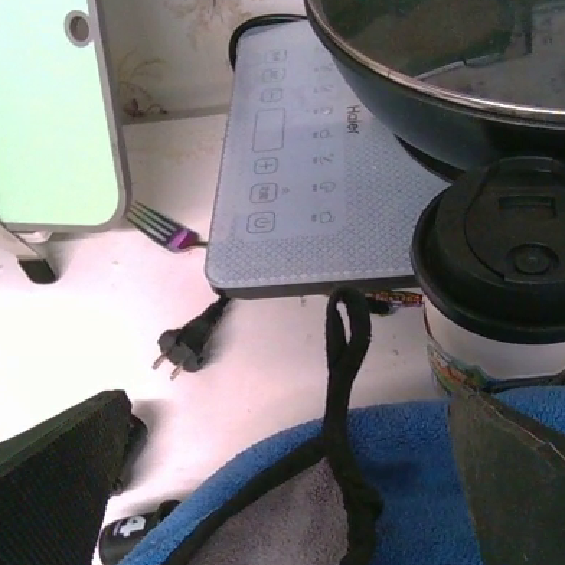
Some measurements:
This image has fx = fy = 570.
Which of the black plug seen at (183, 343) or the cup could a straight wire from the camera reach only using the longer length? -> the black plug
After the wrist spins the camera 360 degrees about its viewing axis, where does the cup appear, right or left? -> right
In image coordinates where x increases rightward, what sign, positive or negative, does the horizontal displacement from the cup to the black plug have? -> negative
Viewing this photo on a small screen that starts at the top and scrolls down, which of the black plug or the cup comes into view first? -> the cup
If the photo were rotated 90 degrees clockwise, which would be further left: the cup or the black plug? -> the black plug
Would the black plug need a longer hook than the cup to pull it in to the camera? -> yes
